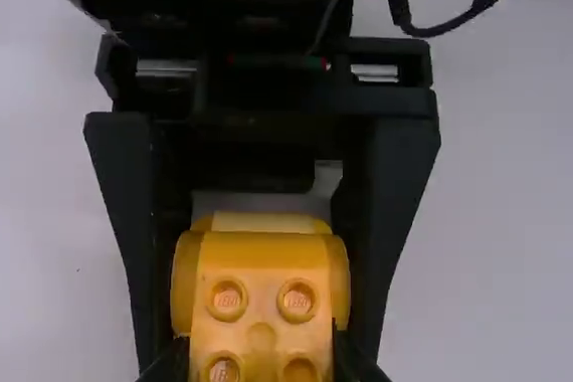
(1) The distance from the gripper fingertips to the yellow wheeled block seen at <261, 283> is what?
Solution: Roughly 2 cm.
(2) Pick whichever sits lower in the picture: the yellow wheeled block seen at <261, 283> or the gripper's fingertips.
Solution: The gripper's fingertips.
